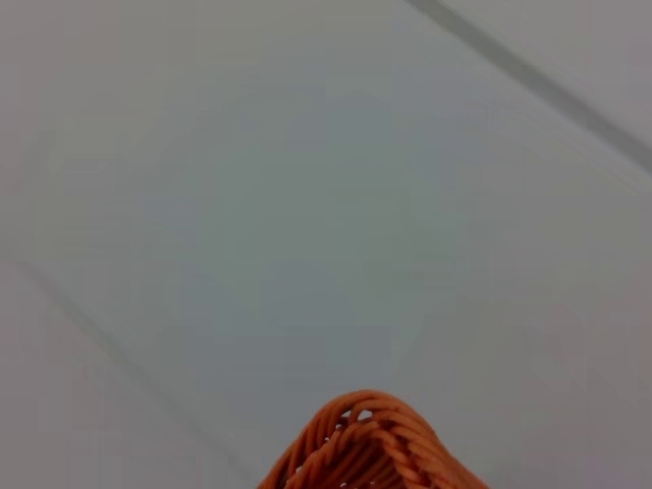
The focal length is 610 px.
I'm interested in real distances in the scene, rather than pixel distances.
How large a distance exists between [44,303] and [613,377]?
333mm

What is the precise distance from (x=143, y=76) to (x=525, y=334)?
274 mm

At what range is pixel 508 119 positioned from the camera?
0.360 m

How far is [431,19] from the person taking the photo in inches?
14.28

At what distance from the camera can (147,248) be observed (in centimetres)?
37.6

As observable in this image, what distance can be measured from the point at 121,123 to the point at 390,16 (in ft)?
0.577

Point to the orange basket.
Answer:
(367, 448)

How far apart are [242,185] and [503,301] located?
16.5cm

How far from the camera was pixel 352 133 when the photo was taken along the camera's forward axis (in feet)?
1.192

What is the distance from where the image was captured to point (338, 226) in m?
0.360

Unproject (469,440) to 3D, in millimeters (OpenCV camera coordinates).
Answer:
(74, 106, 339)

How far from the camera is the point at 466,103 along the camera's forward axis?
1.190 ft

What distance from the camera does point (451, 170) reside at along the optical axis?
1.185 ft

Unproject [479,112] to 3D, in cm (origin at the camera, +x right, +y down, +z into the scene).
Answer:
(8.5, -7.8, 36.2)

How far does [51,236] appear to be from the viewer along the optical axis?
385mm
